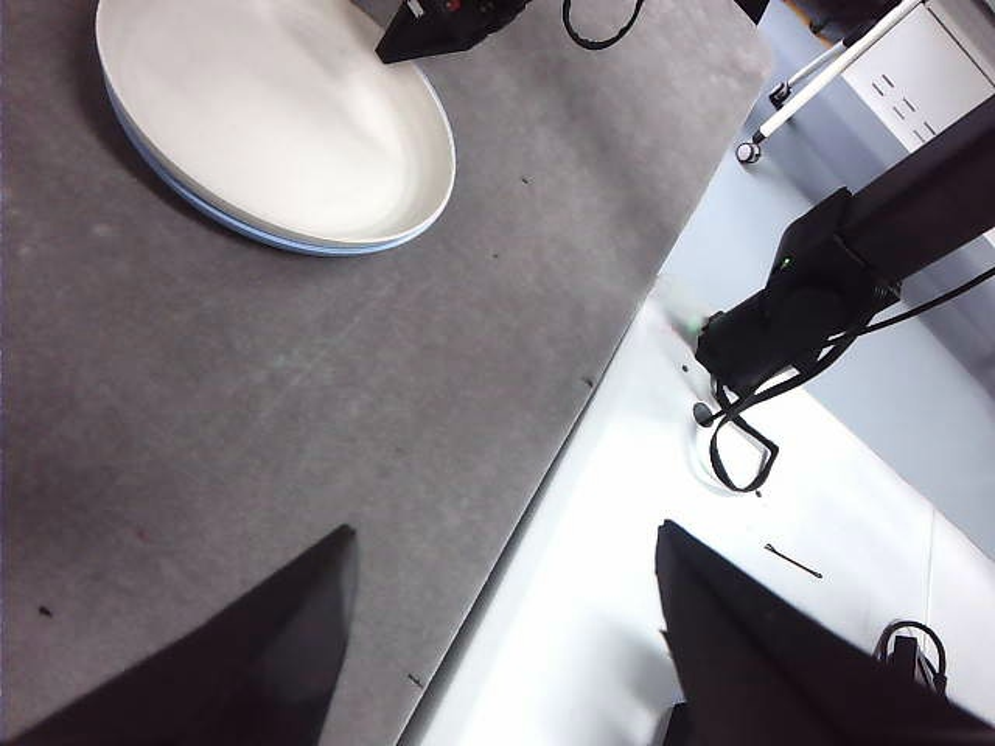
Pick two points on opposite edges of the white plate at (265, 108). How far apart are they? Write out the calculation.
True size ≈ 19.6 cm
Opposite edges: (125, 126), (448, 126)
Size in the image = 448 - 125 = 323 px
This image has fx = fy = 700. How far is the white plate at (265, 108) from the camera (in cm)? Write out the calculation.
Distance = focal length · true size / size in the image = 700 · 19.6 / 323 = 42.5 cm
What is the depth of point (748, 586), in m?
0.096
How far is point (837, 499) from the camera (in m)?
0.564
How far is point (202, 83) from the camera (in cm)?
39.9
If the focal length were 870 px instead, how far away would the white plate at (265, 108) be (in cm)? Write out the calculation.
Distance = focal length · true size / size in the image = 870 · 19.6 / 323 = 52.8 cm
